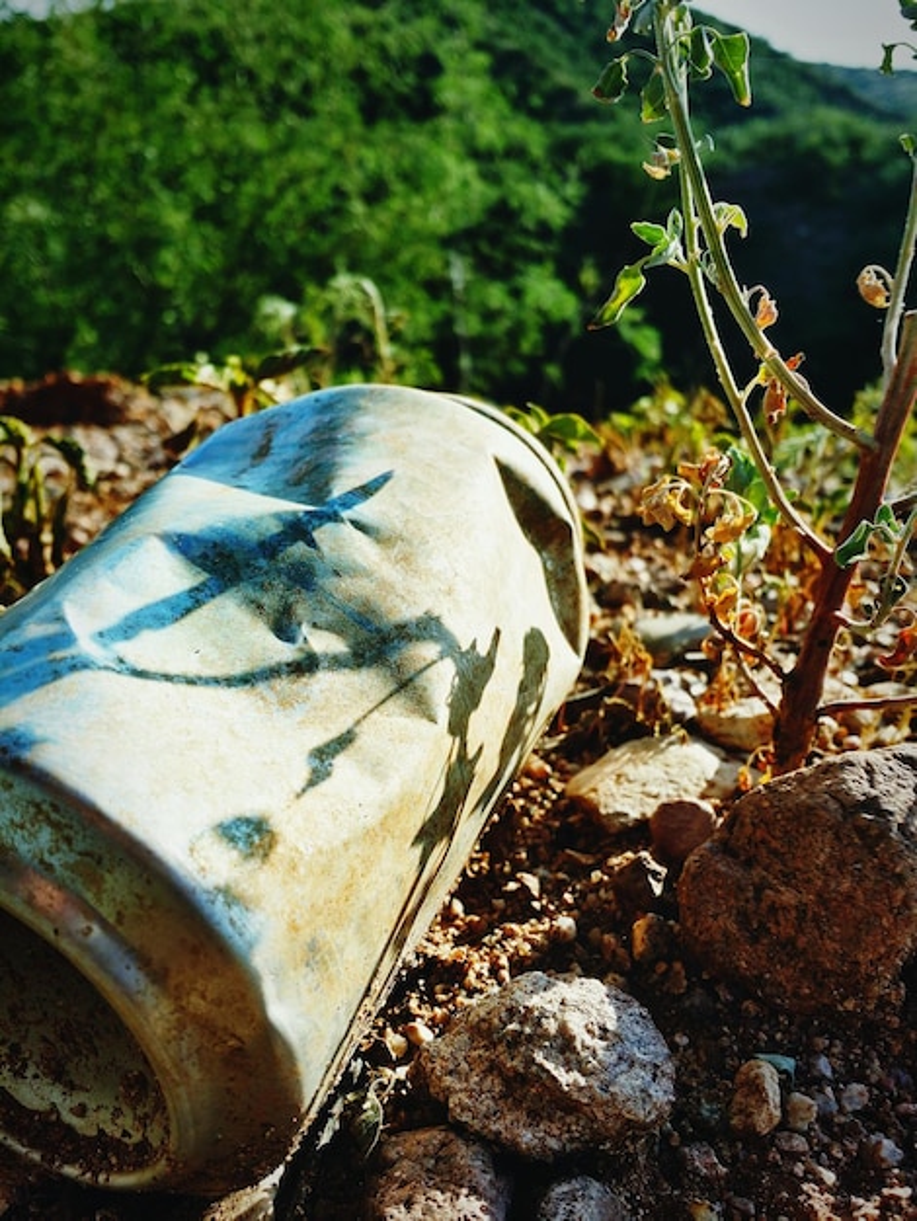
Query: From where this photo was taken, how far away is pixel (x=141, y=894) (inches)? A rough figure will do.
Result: approximately 11 inches
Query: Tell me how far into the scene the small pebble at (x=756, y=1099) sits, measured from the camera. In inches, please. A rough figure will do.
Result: approximately 13 inches
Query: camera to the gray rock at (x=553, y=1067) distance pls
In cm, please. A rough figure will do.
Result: approximately 33 centimetres
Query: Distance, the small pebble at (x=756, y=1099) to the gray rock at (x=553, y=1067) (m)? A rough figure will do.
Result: approximately 0.05 metres
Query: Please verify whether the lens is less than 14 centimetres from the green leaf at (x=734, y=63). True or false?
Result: false
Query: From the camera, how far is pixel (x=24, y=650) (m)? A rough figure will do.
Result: approximately 0.31 metres
